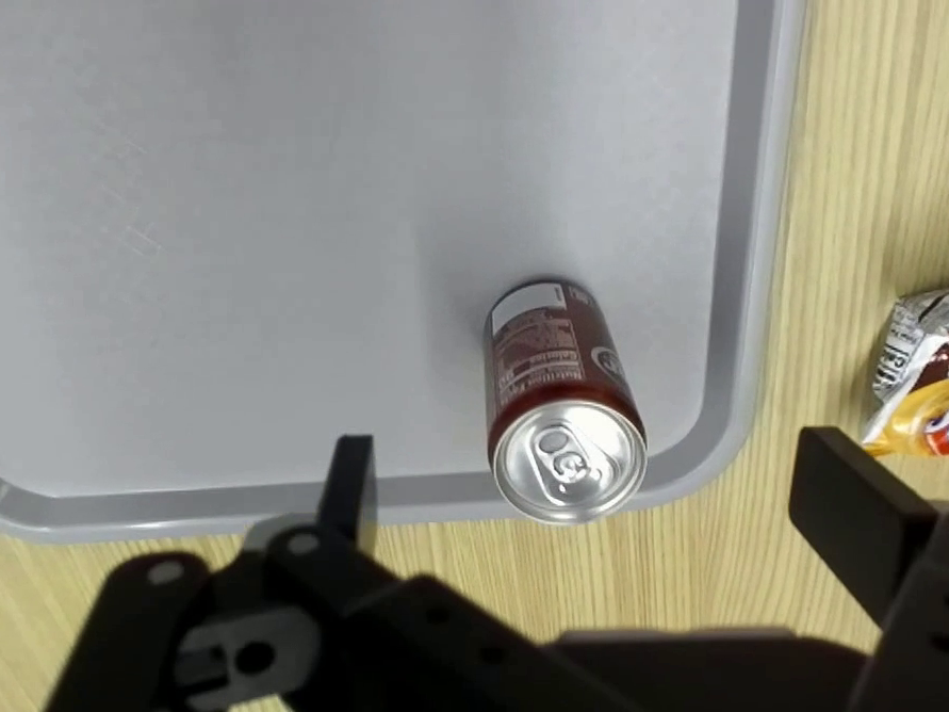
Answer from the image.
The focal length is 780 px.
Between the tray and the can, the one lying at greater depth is the tray.
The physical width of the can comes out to 0.054 m.
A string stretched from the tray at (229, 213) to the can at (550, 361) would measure 0.158 m.
